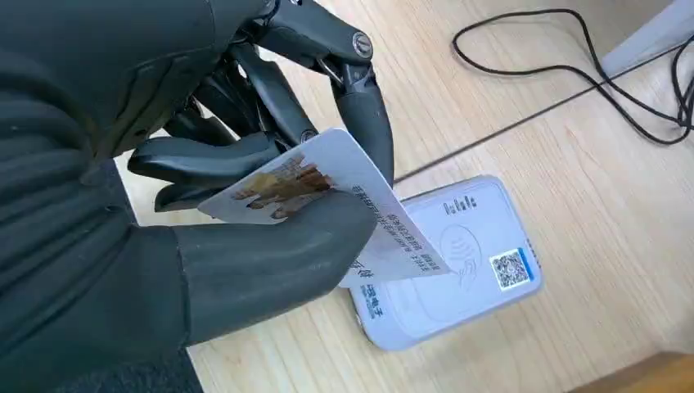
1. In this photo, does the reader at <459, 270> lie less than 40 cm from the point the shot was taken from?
yes
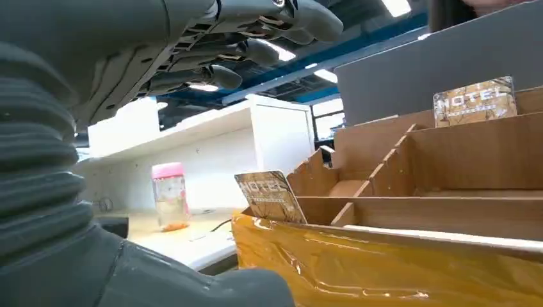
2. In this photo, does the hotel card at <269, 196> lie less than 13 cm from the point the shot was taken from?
no
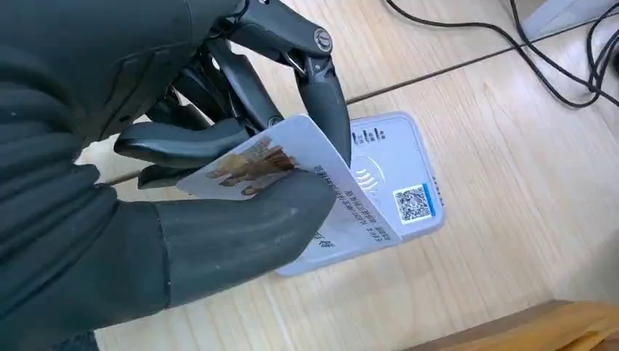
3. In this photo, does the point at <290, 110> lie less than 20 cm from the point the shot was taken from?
no
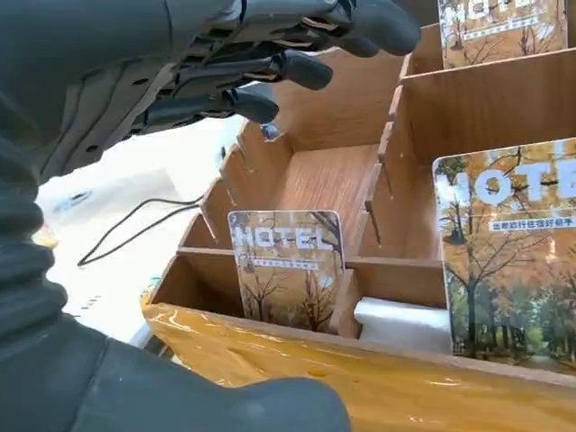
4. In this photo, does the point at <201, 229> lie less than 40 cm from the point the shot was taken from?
yes
